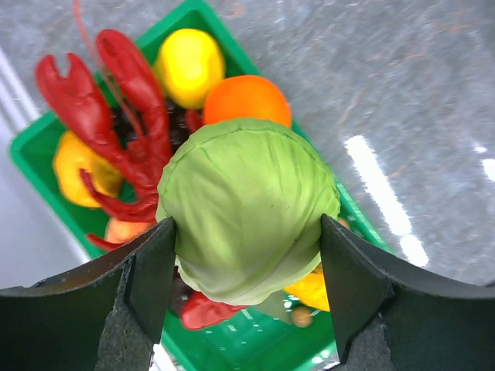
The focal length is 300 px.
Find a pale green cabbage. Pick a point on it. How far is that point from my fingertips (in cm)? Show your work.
Where the fingertips would meet: pixel (248, 224), depth ≈ 14.9 cm
Pale green cabbage: pixel (246, 204), depth ≈ 12.6 cm
Ahead = object depth - fingertip depth = 12.6 - 14.9 = -2.3 cm
Right of the fingertips ≈ -0.1 cm
Down from the fingertips ≈ -1.1 cm
Straight-line distance = √(ahead² + right² + down²) = √((-2.3)² + (-0.1)² + (-1.1)²) = 2.6 cm
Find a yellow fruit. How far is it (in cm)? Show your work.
Position in the image: (189, 65)
Edges: (167, 95), (211, 35)
Size in pixels = √((211 - 167)² + (95 - 35)²) = 74 px
True size ≈ 7.3 cm
Depth = focal length × true size / size in pixels = 300 × 7.3 / 74 = 29.6 cm
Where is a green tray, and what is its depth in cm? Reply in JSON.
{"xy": [233, 340], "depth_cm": 37.5}
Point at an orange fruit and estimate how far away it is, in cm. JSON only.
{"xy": [246, 100], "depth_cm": 24.5}
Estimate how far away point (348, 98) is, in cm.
35.6
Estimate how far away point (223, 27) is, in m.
0.29
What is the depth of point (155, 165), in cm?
28.0
